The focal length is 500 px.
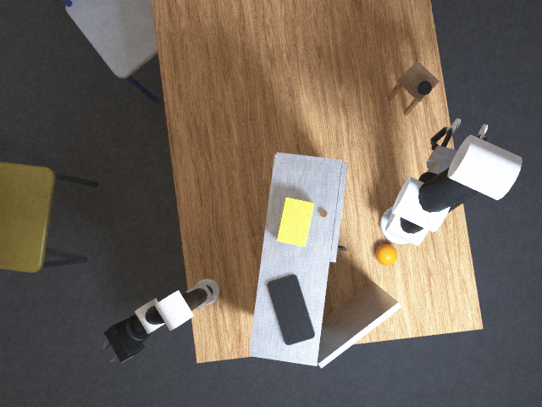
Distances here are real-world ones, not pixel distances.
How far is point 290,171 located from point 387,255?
0.551 m

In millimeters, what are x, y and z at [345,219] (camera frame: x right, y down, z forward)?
(248, 52, 1663)

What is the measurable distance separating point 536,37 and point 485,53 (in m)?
0.248

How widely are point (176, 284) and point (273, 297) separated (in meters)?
1.384

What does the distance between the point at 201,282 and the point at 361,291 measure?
0.514 m

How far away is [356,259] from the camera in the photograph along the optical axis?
1654 mm

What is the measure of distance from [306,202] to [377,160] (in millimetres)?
587

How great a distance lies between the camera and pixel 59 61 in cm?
258.2

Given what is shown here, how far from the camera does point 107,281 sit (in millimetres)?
2503

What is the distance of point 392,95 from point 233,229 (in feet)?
2.226

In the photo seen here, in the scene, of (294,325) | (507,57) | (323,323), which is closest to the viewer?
(294,325)

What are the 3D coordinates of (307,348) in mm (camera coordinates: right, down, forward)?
(87, 340, 1182)

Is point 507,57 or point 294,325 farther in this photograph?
point 507,57

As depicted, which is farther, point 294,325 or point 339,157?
point 339,157

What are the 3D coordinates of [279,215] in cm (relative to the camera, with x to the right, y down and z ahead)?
(2.1, 2.9, 120.3)

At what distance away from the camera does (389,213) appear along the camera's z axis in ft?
5.310

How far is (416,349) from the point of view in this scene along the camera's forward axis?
2.371 m

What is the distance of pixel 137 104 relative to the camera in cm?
253.8

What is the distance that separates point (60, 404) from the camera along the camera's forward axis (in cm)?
248.9

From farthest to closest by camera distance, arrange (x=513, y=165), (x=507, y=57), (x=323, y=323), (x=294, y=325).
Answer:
(x=507, y=57) > (x=323, y=323) > (x=294, y=325) > (x=513, y=165)

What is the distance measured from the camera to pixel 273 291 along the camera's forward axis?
3.893ft

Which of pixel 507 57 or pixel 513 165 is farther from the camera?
pixel 507 57

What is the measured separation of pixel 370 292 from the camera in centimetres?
149.9
